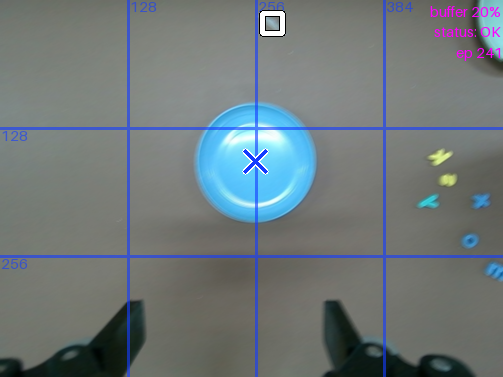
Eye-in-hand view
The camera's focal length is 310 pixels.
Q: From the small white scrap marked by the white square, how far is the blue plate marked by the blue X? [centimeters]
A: ~22.9 cm
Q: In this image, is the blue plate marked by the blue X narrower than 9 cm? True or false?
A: false
